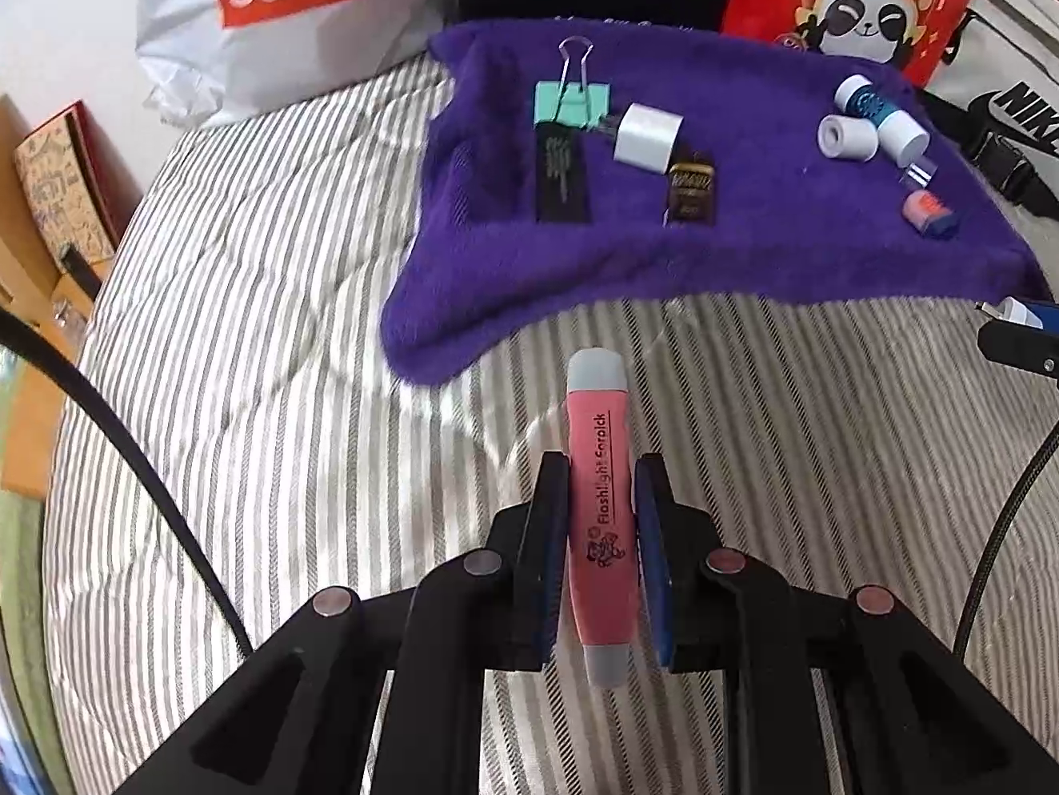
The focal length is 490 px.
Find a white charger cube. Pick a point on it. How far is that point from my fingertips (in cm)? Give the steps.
Where the fingertips would meet: pixel (599, 470), depth ≈ 13.1 cm
White charger cube: pixel (645, 134), depth ≈ 22.8 cm
Ahead = object depth - fingertip depth = 22.8 - 13.1 = 9.7 cm
Right of the fingertips ≈ 2.3 cm
Down from the fingertips ≈ -13.8 cm
Total distance = sqrt(ahead^2 + right^2 + down^2) = sqrt(9.7^2 + 2.3^2 + (-13.8)^2) = 17.0 cm
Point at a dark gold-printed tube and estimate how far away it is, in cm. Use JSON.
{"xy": [692, 190], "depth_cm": 22.6}
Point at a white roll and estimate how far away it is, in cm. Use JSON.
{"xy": [848, 138], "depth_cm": 26.4}
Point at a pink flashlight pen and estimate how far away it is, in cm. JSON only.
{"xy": [599, 490], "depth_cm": 11.3}
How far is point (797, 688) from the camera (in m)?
0.049
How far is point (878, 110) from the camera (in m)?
0.284
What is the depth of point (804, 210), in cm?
24.7
